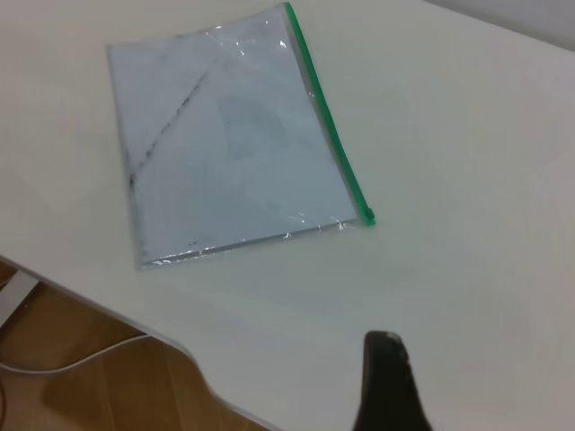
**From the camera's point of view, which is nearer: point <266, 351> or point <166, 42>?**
Point <266, 351>.

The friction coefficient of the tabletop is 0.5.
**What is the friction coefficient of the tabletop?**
The tabletop's friction coefficient is 0.5.

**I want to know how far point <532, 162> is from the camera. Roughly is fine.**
0.61m.

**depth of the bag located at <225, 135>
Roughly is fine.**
0.61m.

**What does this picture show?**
A clear plastic pouch with a green zip edge lies on a white tabletop, with a dark gripper part at the bottom edge and a wooden floor with a pale cable below.

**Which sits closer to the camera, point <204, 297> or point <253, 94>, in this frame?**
Point <204, 297>.

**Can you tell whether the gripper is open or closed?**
No, only one dark finger-like part shows at the bottom edge, so it isn't clear whether the gripper is open or closed.

